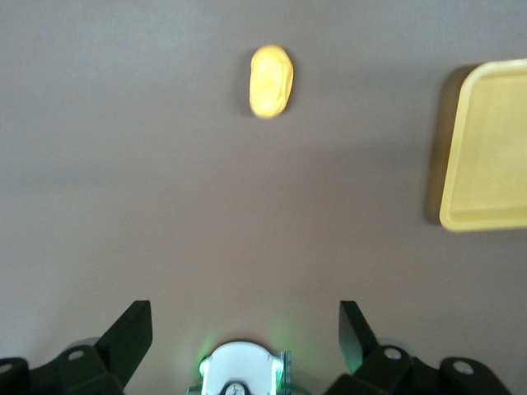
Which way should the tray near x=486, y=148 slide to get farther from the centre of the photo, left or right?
Right.
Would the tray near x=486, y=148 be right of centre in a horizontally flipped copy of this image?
No.
